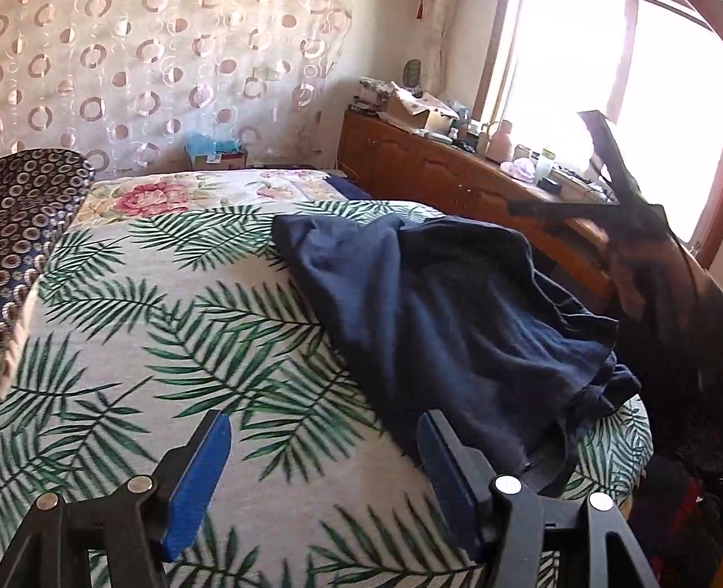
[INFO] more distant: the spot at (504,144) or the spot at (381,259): the spot at (504,144)
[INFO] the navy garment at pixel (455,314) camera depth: 281 mm
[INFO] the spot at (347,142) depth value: 2146 mm
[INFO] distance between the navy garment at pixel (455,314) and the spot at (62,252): 390 mm
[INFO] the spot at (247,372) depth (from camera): 204 mm
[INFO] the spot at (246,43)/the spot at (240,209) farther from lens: the spot at (246,43)
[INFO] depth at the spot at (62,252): 253 mm
